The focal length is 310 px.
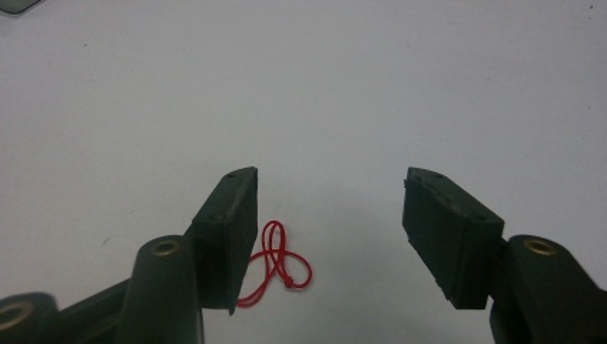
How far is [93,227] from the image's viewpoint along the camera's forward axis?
164 mm

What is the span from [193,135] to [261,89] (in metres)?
0.058

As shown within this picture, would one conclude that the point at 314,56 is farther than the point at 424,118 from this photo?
Yes

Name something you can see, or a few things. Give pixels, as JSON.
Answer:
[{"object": "small knotted band", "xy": [277, 261]}]

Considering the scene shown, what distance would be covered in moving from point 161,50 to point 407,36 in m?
0.202

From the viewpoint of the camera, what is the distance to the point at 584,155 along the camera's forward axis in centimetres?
18.6

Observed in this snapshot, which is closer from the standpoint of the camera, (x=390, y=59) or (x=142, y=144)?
(x=142, y=144)

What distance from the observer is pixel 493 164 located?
0.183 m

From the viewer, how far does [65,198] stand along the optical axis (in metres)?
0.174

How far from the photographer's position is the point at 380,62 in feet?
0.782

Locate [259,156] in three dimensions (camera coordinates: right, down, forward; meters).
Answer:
(-0.026, -0.009, 0.189)

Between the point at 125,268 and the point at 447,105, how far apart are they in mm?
215

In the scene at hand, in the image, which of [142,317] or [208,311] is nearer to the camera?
[142,317]

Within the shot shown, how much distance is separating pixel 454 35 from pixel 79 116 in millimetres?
292

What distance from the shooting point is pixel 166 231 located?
6.37 inches

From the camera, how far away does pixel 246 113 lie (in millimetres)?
209

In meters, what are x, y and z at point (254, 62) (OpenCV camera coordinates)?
(-0.038, -0.084, 0.241)

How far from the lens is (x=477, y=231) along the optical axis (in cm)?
7.0
